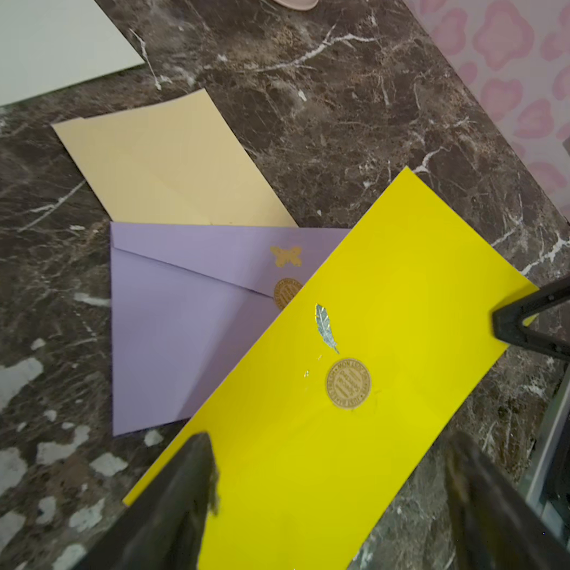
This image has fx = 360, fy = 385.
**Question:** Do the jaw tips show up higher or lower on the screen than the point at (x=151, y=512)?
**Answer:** The jaw tips are higher in the picture.

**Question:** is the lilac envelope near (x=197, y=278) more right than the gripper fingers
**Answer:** No.

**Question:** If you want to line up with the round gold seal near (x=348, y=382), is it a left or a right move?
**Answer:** Hmm, right.

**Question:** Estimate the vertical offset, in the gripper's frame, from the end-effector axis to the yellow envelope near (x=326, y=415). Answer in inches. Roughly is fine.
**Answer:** It's 3 inches down in the gripper's frame.

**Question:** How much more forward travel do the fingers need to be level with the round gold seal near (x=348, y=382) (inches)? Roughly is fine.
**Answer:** That'd be 3 inches.

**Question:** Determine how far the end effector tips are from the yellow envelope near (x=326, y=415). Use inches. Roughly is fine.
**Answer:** That's about 4 inches.

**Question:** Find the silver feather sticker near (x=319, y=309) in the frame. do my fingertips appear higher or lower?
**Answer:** In the frame, the fingertips appear lower than the silver feather sticker near (x=319, y=309).

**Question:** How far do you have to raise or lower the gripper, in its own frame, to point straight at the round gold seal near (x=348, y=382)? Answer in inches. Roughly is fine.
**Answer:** Move the gripper 3 inches down.

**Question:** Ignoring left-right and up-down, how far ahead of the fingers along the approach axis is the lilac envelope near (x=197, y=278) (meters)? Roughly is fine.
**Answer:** About 0.13 meters.

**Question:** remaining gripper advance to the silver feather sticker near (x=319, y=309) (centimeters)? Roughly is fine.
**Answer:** 10 centimeters in the pointing direction.

